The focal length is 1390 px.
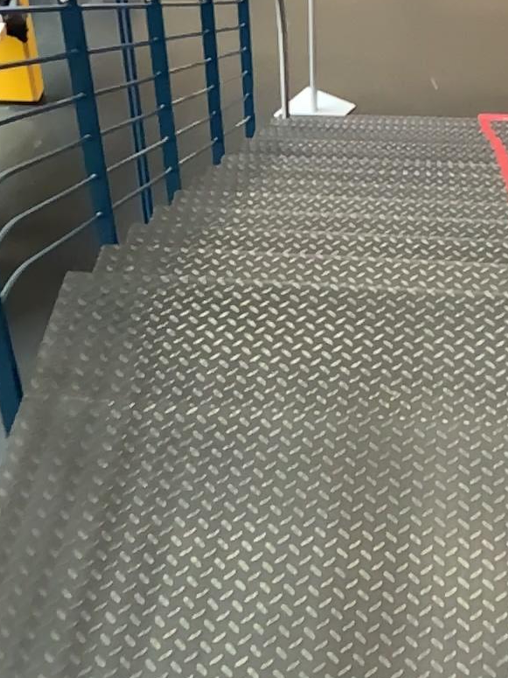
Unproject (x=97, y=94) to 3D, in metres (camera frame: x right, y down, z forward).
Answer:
(-0.42, -0.65, 3.65)

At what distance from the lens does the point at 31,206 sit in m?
3.11

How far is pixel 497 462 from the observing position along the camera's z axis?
9.07 feet

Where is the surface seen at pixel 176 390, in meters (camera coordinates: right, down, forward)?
(-0.16, 0.11, 2.95)

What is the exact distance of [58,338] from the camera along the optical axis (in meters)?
3.14

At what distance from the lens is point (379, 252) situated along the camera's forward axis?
343 centimetres

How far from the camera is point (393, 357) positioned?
2.99 meters

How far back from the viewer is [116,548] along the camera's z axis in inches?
105

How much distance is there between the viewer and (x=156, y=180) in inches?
172

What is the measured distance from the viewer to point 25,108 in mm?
2947

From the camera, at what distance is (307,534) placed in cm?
268
